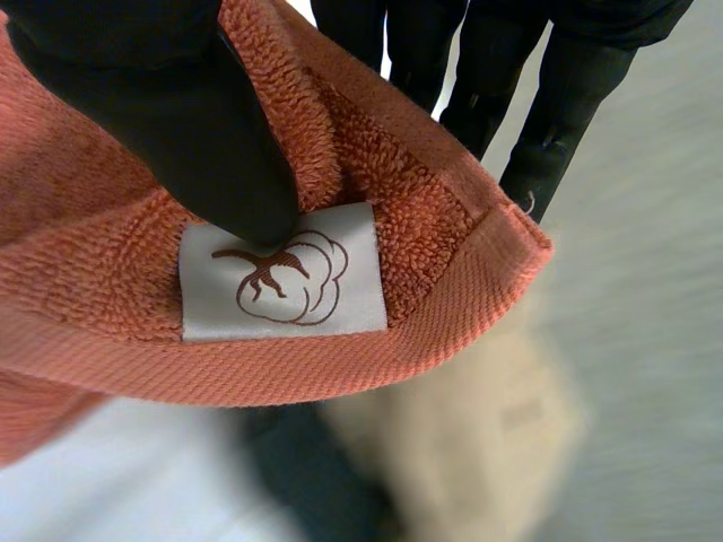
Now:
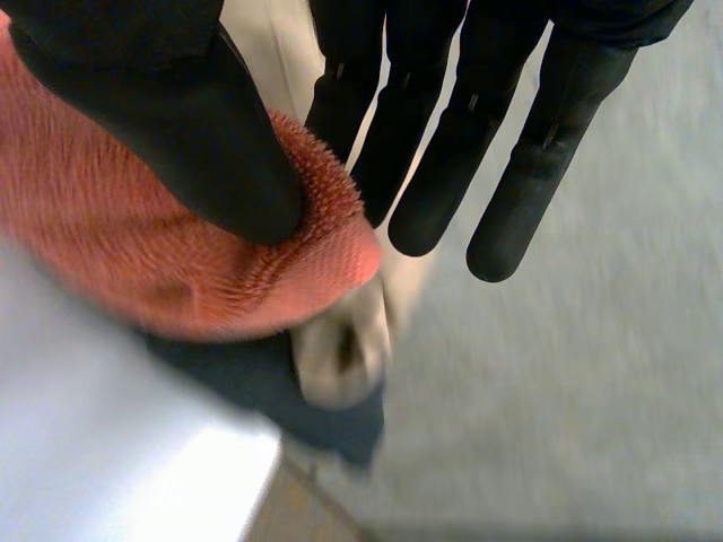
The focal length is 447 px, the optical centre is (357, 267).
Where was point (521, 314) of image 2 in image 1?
[610, 502]
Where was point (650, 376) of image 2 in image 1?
out of view
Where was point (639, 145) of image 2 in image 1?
out of view
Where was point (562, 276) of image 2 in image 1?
[668, 483]
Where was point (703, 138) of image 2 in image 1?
out of view
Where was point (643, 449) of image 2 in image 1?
out of view
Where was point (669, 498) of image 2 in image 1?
out of view
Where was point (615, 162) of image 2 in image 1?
out of view
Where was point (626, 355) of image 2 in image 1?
out of view
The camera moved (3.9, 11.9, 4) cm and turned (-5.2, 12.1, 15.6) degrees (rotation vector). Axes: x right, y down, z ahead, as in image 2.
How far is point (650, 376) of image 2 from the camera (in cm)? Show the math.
In image 1: out of view, so can't triangulate
Depth by eye ≈ 72.9 cm
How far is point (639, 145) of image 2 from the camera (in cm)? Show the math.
In image 1: out of view, so can't triangulate
Depth by eye ≈ 56.1 cm
